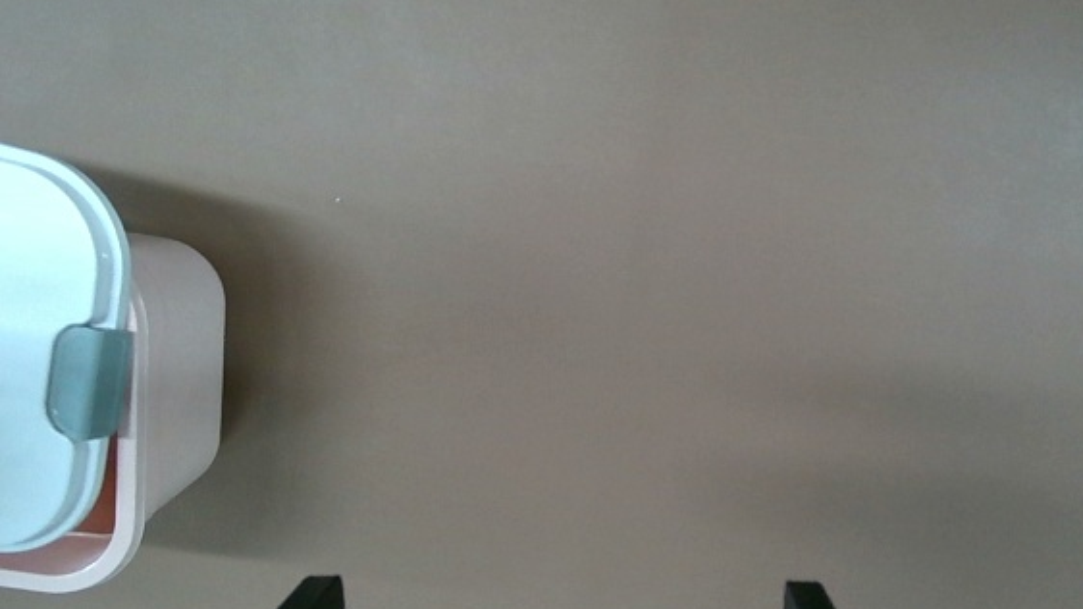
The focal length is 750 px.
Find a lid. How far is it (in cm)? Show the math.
Location: (66, 345)
Edge pixels: (65, 166), (65, 532)
Span in pixels = 532 − 166 = 366 px
Real span ≈ 20.8 cm
Depth = focal length × real span / span in pixels = 750 × 20.8 / 366 = 42.6 cm
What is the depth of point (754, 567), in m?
0.595
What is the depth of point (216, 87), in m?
0.546
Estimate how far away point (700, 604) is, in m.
0.604
